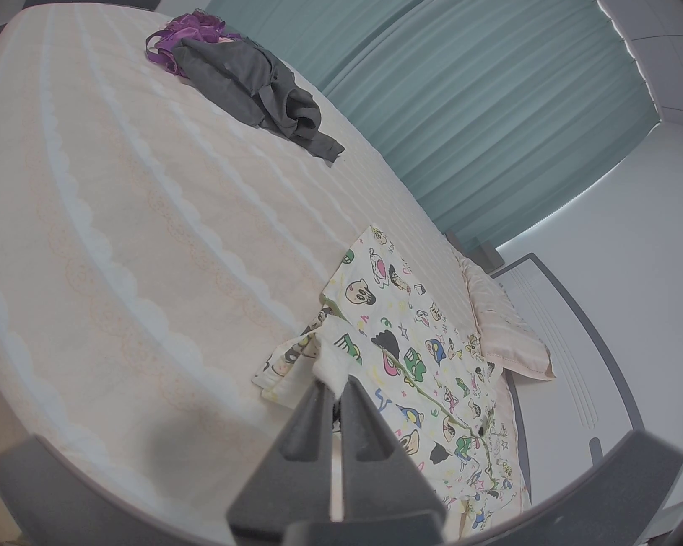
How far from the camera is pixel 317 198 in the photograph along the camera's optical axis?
314 millimetres

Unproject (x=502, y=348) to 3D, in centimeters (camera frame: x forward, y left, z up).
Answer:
(62.6, -55.1, -26.3)

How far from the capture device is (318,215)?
0.960ft

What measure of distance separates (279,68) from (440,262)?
0.750m

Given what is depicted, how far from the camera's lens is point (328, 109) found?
2.795 feet

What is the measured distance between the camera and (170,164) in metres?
0.151

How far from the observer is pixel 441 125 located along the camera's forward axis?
3.950 ft

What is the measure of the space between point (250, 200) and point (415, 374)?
0.919ft

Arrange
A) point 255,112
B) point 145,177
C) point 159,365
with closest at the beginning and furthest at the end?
point 159,365, point 145,177, point 255,112

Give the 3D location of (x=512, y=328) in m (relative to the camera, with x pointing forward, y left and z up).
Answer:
(0.694, -0.655, -0.218)

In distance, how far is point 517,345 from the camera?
64.2 cm

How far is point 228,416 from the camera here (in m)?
0.104

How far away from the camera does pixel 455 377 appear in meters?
0.347

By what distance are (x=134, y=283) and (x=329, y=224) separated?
24.1cm

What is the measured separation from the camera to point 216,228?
16.4 cm

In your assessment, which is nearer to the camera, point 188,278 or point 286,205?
point 188,278

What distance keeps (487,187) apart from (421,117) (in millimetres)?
697

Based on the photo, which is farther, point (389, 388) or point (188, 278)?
point (389, 388)

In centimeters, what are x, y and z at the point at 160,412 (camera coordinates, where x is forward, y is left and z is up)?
(8.0, 9.3, -7.4)

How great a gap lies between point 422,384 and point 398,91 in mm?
1639

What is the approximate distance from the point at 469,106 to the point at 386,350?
5.460 ft

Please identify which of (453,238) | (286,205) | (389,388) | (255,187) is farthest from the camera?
(453,238)

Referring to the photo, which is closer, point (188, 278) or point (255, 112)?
point (188, 278)
